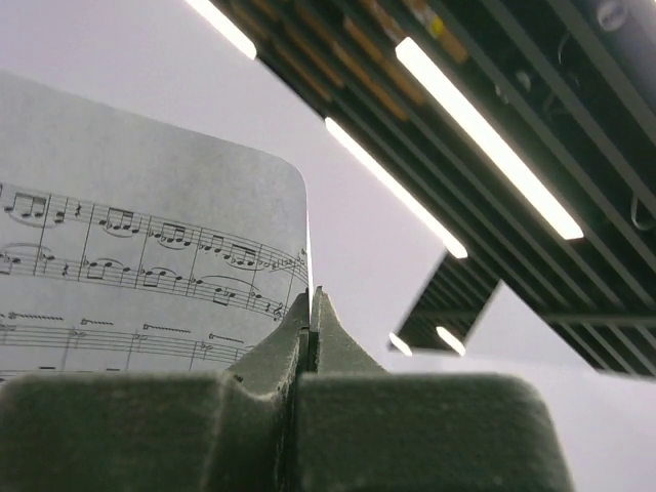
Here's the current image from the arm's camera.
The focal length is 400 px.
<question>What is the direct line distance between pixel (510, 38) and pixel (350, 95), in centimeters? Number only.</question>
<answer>100.6</answer>
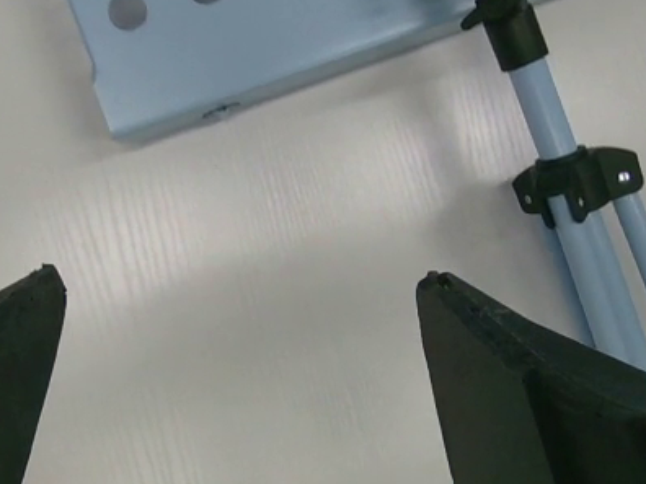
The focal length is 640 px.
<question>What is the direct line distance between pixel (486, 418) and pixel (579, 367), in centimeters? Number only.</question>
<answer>2.3</answer>
